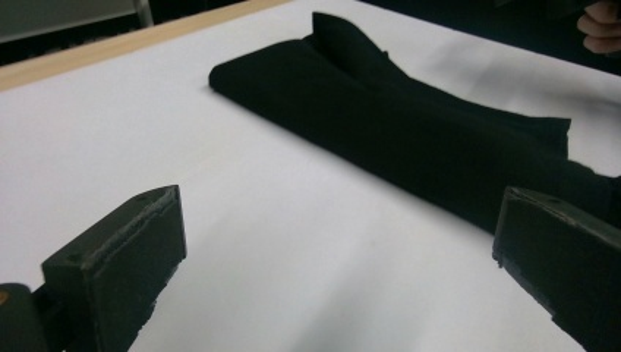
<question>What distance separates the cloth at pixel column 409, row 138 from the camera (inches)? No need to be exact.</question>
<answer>The depth is 10 inches.</answer>
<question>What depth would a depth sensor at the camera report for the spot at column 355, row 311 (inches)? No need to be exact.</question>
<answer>I'd estimate 7 inches.</answer>
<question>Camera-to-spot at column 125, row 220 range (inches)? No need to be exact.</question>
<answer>Close to 3 inches.</answer>
